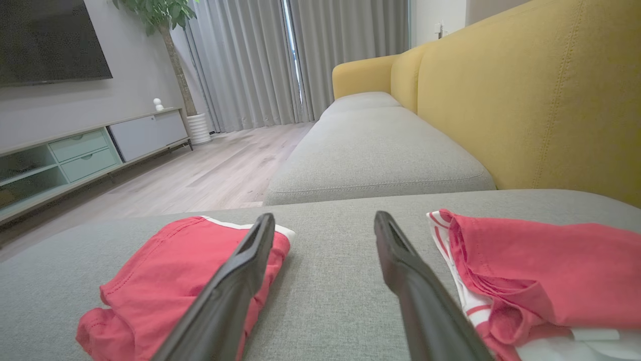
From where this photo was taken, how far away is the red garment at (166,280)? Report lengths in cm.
21.7 cm

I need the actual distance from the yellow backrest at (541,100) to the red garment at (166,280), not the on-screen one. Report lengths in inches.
24.9 in

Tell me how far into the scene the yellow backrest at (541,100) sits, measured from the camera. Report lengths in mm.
432 mm

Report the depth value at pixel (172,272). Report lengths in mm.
224 mm

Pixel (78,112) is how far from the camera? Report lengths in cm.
197.8 cm

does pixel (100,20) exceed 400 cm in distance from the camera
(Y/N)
N

